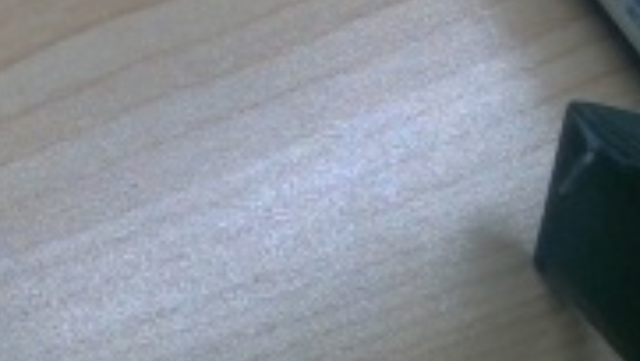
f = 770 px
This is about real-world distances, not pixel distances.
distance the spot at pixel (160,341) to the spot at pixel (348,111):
43 mm
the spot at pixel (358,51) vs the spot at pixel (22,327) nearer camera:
the spot at pixel (22,327)
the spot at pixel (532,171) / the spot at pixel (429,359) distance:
32 mm
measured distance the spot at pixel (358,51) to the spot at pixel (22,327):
63 mm
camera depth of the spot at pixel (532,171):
117 mm
